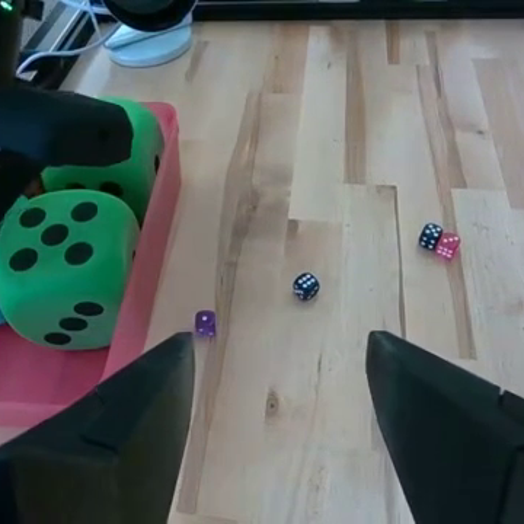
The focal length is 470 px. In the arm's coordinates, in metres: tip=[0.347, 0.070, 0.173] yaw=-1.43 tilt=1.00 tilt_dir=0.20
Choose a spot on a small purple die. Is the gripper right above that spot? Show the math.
Small purple die: at (205, 323)
Going straight down, the gripper lands at: (291, 505)
Gap right in the image ~ -0.051 m
Gap up in the image ~ 0.110 m
Image right, in the arm's axes = (cos(yaw), sin(yaw)) = (cos(-1.43), sin(-1.43)) = (0.140, -0.990)
Image up, in the arm's axes = (-sin(yaw), cos(yaw)) = (0.990, 0.140)
Move = gap right * image right + gap up * image up = -0.051 * (0.140, -0.990) + 0.110 * (0.990, 0.140) = (0.102, 0.066) m
New position = tip + move = (0.347, 0.070) + (0.102, 0.066) = (0.449, 0.136) m
Length of the move = sqrt(0.102**2 + 0.066**2) = 0.121 m
Lined up (within 0.02 m)? 0.121 >= 0.02, so no
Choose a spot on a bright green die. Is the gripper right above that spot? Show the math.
Bright green die: at (63, 270)
Going straight down, the gripper lands at: (291, 505)
Gap right in the image ~ -0.122 m
Gap up in the image ~ 0.109 m
Image right, in the arm's axes = (cos(yaw), sin(yaw)) = (cos(-1.43), sin(-1.43)) = (0.140, -0.990)
Image up, in the arm's axes = (-sin(yaw), cos(yaw)) = (0.990, 0.140)
Move = gap right * image right + gap up * image up = -0.122 * (0.140, -0.990) + 0.109 * (0.990, 0.140) = (0.091, 0.136) m
New position = tip + move = (0.347, 0.070) + (0.091, 0.136) = (0.438, 0.206) m
Length of the move = sqrt(0.091**2 + 0.136**2) = 0.164 m
Lined up (within 0.02 m)? 0.164 >= 0.02, so no
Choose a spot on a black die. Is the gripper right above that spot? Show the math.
Black die: at (430, 235)
Going straight down, the gripper lands at: (291, 505)
Gap right in the image ~ 0.113 m
Gap up in the image ~ 0.177 m
Image right, in the arm's axes = (cos(yaw), sin(yaw)) = (cos(-1.43), sin(-1.43)) = (0.140, -0.990)
Image up, in the arm's axes = (-sin(yaw), cos(yaw)) = (0.990, 0.140)
Move = gap right * image right + gap up * image up = 0.113 * (0.140, -0.990) + 0.177 * (0.990, 0.140) = (0.191, -0.087) m
New position = tip + move = (0.347, 0.070) + (0.191, -0.087) = (0.538, -0.017) m
Length of the move = sqrt(0.191**2 + (-0.087)**2) = 0.210 m
Lined up (within 0.02 m)? 0.210 >= 0.02, so no
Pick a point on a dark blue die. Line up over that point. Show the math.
Dark blue die: at (306, 286)
Going straight down, the gripper lands at: (291, 505)
Gap right in the image ~ 0.018 m
Gap up in the image ~ 0.136 m
Image right, in the arm's axes = (cos(yaw), sin(yaw)) = (cos(-1.43), sin(-1.43)) = (0.140, -0.990)
Image up, in the arm's axes = (-sin(yaw), cos(yaw)) = (0.990, 0.140)
Move = gap right * image right + gap up * image up = 0.018 * (0.140, -0.990) + 0.136 * (0.990, 0.140) = (0.137, 0.001) m
New position = tip + move = (0.347, 0.070) + (0.137, 0.001) = (0.484, 0.071) m
Length of the move = sqrt(0.137**2 + 0.001**2) = 0.137 m
Lined up before the move (within 0.02 m)? 0.137 >= 0.02, so no
